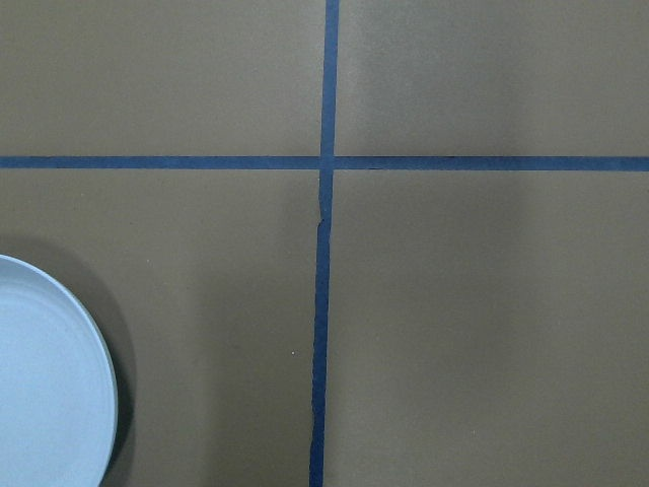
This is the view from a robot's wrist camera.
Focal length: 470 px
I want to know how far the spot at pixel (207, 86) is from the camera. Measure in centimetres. 36.5 cm.
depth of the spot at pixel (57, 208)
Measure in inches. 14.7 in.
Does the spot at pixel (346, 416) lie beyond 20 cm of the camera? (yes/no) Yes.
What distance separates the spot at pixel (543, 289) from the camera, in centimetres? 32.9 cm.
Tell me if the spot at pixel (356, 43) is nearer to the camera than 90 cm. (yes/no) Yes.
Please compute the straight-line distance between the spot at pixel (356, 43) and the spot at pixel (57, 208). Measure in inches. 10.5 in.
